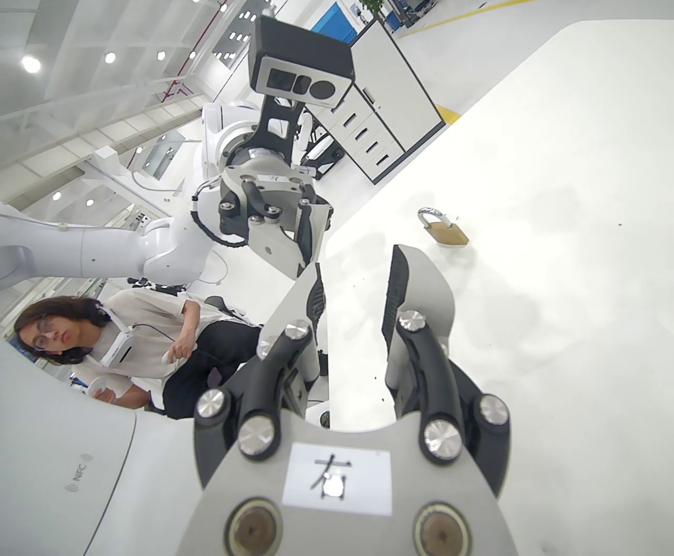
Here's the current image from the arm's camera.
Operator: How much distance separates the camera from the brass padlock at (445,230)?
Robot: Roughly 291 mm
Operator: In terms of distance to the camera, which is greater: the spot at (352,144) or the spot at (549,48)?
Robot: The spot at (352,144)
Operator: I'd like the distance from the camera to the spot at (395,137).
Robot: Roughly 1581 mm
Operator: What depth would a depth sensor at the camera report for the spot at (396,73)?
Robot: Roughly 1400 mm
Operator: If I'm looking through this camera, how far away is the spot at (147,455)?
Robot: Roughly 283 mm
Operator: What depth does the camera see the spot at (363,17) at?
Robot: Roughly 4315 mm
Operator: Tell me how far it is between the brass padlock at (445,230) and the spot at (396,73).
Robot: Roughly 1528 mm
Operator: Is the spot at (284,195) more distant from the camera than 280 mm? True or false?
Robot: False
